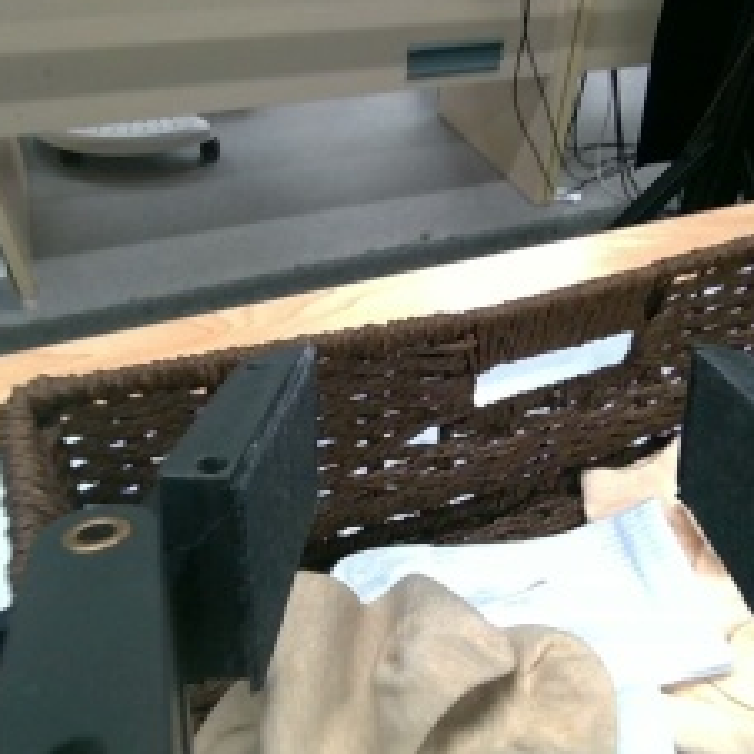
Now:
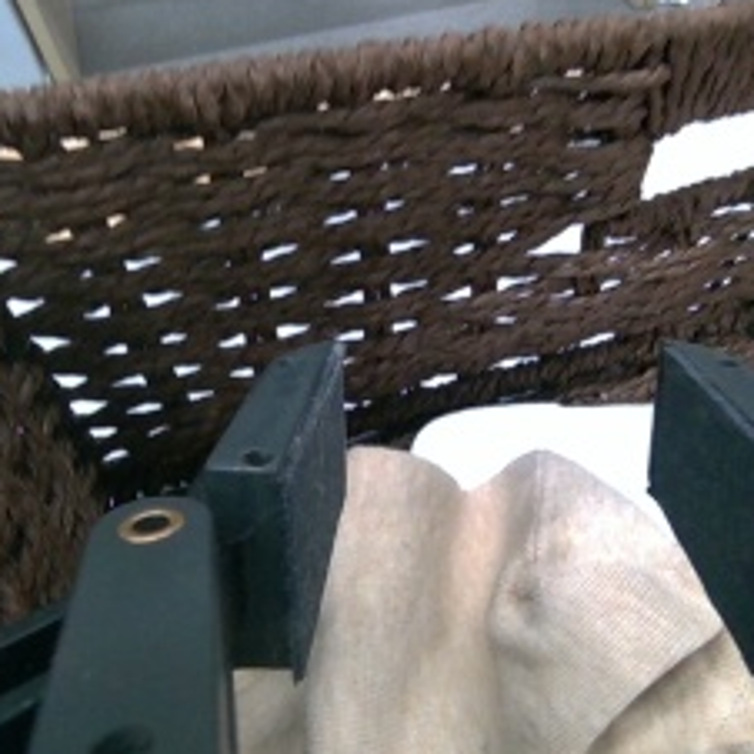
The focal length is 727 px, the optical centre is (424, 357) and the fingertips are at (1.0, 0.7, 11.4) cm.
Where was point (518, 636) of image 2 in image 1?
[389, 679]
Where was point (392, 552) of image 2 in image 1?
[314, 637]
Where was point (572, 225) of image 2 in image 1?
[430, 426]
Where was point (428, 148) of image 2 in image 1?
[337, 387]
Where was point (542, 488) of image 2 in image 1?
[409, 594]
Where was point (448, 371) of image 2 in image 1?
[356, 524]
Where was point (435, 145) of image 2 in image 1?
[341, 385]
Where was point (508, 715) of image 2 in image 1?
[382, 727]
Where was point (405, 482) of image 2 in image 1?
[322, 593]
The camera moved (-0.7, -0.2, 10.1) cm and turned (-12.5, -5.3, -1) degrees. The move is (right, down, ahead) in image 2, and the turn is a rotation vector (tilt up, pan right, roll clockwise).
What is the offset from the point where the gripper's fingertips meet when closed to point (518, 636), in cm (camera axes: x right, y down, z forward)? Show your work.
Match in image 1: (389, 679)
Lens distortion: small
With the camera's turn undone = (389, 679) rotated by (12.5, 5.3, 1) degrees = (453, 503)
Parallax in y = 503 - 636 = -133 px
Pixels from centre = 503 - 357 = 146 px
Depth = (focal length · move down - pixels from centre · move ahead) / parallax = (727 · (-0.2) - 146 · 10.1) / (-133) = (-145.4 - 1474.6) / (-133) = -1620 / (-133) = 12.2 cm
Right of the camera = (x - centre x) · depth / focal length = (518 - 424) · 12.2 / 727 = 1.6 cm
Down from the camera = (y - centre y) · depth / focal length = (636 - 357) · 12.2 / 727 = 4.7 cm
From the fingertips = (right, down, depth) - fingertips = (1.6, 4.7, 12.2) - (1.0, 0.7, 11.4) = (0.6, 4.0, 0.8) cm
Would closing now pinch that exact spot? no
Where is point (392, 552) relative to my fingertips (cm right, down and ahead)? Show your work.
Match in image 1: (314, 637)
Lens distortion: small
With the camera's turn undone = (314, 637) rotated by (12.5, 5.3, 1) degrees = (383, 463)
Parallax in y = 463 - 552 = -89 px
Pixels from centre = 463 - 357 = 106 px
Depth = (focal length · move down - pixels from centre · move ahead) / parallax = (727 · (-0.2) - 106 · 10.1) / (-89) = (-145.4 - 1070.6) / (-89) = -1216 / (-89) = 13.7 cm
Right of the camera = (x - centre x) · depth / focal length = (392 - 424) · 13.7 / 727 = -0.6 cm
Down from the camera = (y - centre y) · depth / focal length = (552 - 357) · 13.7 / 727 = 3.7 cm
From the fingertips = (right, down, depth) - fingertips = (-0.6, 3.7, 13.7) - (1.0, 0.7, 11.4) = (-1.6, 3.0, 2.3) cm
Would closing now pinch that exact spot? no
